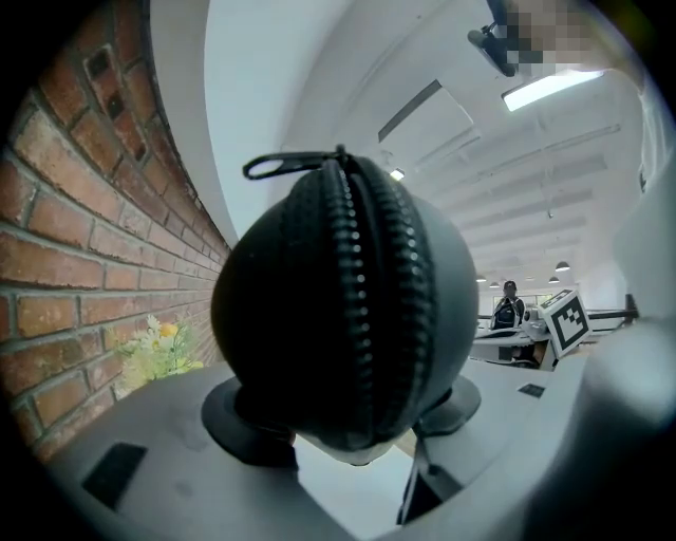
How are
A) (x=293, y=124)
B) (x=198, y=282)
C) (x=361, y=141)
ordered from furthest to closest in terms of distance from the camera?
(x=361, y=141), (x=293, y=124), (x=198, y=282)

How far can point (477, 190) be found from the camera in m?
2.48

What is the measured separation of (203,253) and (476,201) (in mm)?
4545

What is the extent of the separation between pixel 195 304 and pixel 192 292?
0.300ft

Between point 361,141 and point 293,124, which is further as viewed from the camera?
point 361,141

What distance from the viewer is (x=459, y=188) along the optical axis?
2.55m

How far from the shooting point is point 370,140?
177.8 centimetres

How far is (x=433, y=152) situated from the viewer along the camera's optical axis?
139.5cm

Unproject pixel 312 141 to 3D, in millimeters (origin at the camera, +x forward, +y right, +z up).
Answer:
(1808, -394, 1741)

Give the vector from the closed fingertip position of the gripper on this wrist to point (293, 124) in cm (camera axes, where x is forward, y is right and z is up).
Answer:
(141.0, -59.9, 184.1)

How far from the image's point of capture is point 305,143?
183.7 cm

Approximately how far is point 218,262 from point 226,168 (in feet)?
2.52

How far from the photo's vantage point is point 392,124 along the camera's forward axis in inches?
48.61

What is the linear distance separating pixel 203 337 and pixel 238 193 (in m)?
0.81

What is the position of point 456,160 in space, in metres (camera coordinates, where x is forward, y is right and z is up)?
(1.935, 1.857, 1.758)

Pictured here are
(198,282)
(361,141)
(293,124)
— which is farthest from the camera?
(361,141)

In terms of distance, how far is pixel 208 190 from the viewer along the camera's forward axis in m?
0.36

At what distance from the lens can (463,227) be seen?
395.9 cm

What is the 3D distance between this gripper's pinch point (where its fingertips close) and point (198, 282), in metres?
0.84

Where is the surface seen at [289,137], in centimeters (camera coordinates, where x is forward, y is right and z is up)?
(172.3, -68.3, 175.5)

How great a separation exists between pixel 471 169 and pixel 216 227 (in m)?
3.53

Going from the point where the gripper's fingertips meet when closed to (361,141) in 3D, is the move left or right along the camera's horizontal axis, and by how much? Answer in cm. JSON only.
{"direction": "right", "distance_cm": 26.9}

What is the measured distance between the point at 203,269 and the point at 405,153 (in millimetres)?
2090

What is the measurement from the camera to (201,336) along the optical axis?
671 millimetres
